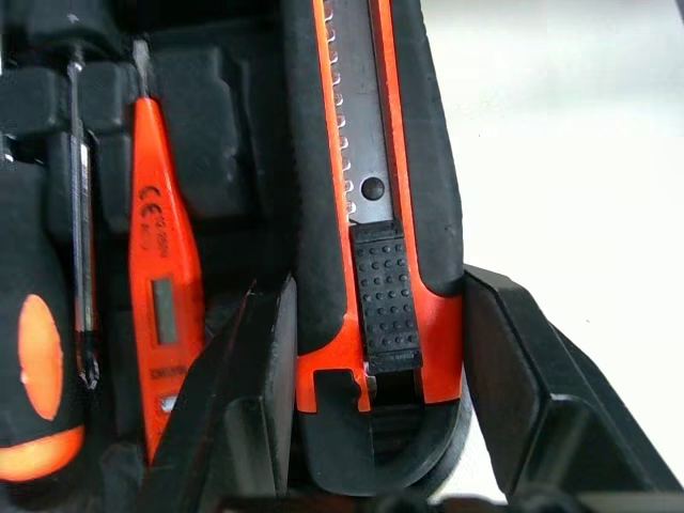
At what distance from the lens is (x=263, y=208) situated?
0.411 ft

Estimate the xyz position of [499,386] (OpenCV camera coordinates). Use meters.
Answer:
(0.029, 0.023, 0.076)

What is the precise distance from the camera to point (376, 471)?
0.095 meters

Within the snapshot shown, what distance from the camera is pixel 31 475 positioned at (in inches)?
4.09

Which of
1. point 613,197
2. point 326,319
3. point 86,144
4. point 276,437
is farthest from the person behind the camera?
point 613,197

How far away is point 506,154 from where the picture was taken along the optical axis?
140 mm

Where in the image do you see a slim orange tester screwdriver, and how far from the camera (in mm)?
[155,257], 111 mm

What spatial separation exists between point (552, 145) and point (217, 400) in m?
0.132

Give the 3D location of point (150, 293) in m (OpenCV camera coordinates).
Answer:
(-0.050, 0.009, 0.110)

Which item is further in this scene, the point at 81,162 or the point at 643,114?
the point at 643,114

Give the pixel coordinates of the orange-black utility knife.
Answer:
[369,204]

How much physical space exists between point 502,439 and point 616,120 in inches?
4.83

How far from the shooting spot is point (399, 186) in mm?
99

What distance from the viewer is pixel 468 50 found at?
0.476ft

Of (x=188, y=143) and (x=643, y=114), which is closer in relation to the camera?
(x=188, y=143)

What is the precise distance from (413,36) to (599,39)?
0.285 feet

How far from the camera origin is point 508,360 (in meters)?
0.071

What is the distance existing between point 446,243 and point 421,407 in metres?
0.038

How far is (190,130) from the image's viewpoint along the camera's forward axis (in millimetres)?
117
